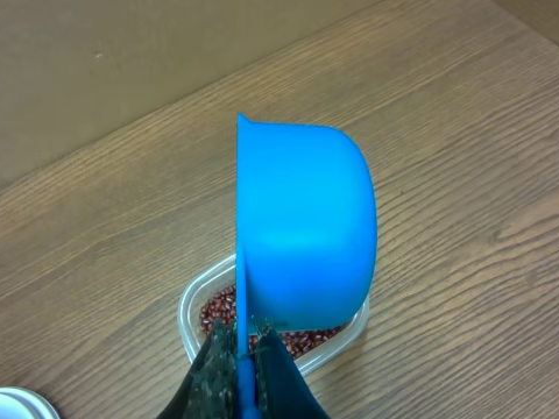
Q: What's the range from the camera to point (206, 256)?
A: I'd say 42.6 centimeters.
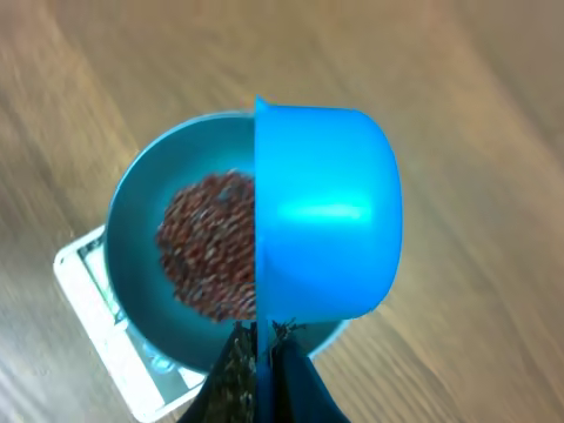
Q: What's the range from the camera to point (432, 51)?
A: I'd say 41.0 centimeters.
